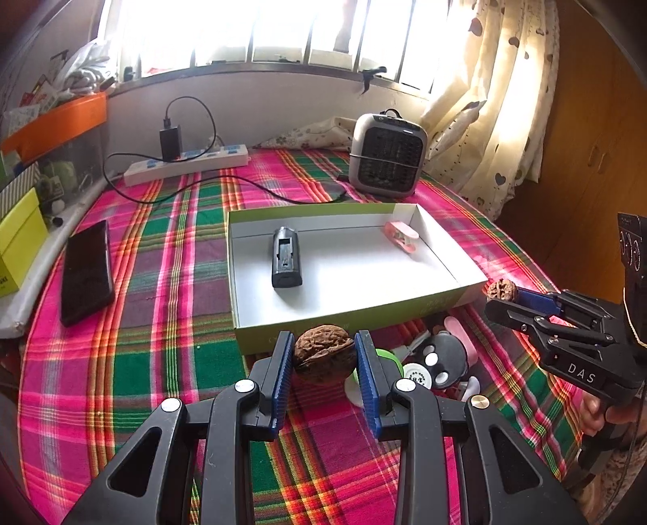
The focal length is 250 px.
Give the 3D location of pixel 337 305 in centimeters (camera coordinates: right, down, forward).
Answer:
(1.2, 2.7, 21.4)

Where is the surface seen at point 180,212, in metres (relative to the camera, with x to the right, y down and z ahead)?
(-0.192, -0.084, 0.290)

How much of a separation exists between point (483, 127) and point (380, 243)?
0.71 metres

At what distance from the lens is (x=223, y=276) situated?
0.22 m

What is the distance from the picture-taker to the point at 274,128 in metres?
0.53

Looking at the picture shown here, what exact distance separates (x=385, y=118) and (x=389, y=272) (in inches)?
9.50

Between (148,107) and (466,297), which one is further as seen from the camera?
(148,107)

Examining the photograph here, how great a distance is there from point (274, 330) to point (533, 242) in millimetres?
1120

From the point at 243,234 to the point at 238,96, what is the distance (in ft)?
1.42

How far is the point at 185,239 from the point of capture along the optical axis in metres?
0.25

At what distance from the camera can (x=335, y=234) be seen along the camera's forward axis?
0.29 metres

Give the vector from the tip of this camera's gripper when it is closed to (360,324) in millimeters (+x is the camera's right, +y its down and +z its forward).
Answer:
(28, 3, 53)

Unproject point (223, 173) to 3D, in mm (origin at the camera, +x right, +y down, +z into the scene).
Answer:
(-177, -180, 391)

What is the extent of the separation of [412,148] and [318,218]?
0.653 ft

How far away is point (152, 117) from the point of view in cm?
39.4

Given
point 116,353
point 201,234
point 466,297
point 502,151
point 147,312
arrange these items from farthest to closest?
point 502,151 → point 201,234 → point 466,297 → point 147,312 → point 116,353

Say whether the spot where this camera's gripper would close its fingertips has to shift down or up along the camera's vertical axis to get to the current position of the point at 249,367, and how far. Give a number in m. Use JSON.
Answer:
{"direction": "down", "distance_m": 0.031}

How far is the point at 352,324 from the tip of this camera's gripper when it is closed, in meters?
0.05

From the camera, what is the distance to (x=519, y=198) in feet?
2.58

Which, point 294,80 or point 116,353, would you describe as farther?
point 294,80

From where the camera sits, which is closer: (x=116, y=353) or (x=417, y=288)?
(x=116, y=353)

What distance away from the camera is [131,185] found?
1.132 feet

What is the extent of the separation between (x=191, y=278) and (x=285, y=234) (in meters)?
0.10

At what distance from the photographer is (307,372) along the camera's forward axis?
0.335ft

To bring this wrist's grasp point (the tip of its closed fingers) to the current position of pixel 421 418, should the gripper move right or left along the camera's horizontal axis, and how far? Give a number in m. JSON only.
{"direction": "right", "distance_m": 0.029}

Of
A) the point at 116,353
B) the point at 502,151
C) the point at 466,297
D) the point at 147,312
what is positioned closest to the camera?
the point at 116,353

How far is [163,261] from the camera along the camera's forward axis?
0.22 m
